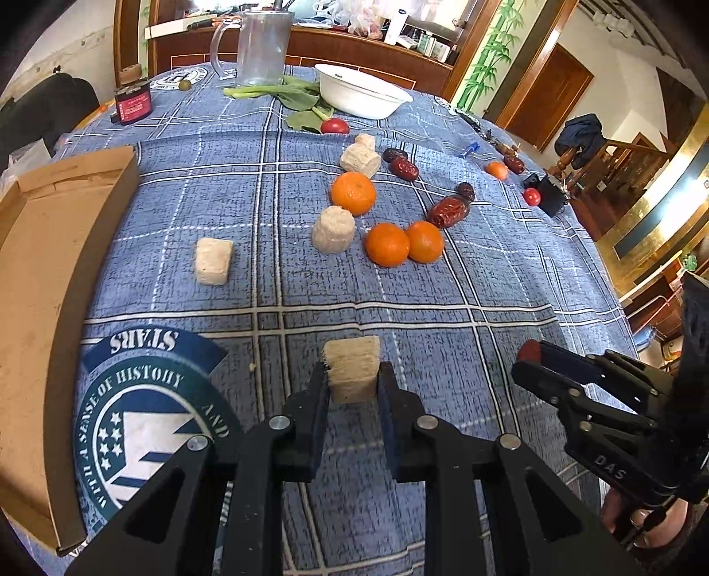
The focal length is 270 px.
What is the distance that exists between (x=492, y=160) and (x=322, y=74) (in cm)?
30.7

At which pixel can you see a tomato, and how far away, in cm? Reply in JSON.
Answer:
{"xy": [335, 125], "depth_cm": 25.5}

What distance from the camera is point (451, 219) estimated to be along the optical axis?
0.227 metres

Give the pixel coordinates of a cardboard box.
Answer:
(53, 248)

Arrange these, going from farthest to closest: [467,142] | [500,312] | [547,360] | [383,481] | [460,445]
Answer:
[467,142] → [500,312] → [547,360] → [383,481] → [460,445]

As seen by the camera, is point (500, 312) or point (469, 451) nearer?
point (469, 451)

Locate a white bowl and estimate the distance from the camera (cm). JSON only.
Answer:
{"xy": [361, 91], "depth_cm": 27.1}

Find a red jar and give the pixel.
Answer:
(132, 104)

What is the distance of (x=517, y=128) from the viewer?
3.241 metres

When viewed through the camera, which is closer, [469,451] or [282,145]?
[469,451]

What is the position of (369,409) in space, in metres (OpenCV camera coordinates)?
(0.009, 0.062, 0.143)

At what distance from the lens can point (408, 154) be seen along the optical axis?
28.7cm

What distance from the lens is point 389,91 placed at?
0.338 metres

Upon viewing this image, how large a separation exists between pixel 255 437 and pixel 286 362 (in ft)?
0.261

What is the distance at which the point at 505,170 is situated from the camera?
33.5cm

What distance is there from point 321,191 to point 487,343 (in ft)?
0.597

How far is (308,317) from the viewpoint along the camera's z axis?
0.162 m

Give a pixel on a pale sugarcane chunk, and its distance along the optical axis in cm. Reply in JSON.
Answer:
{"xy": [353, 366], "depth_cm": 10.7}

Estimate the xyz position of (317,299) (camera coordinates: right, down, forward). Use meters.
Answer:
(-0.023, 0.001, 0.171)

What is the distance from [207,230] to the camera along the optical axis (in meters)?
0.174

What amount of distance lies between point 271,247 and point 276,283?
0.029m

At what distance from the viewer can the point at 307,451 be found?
6.7 centimetres
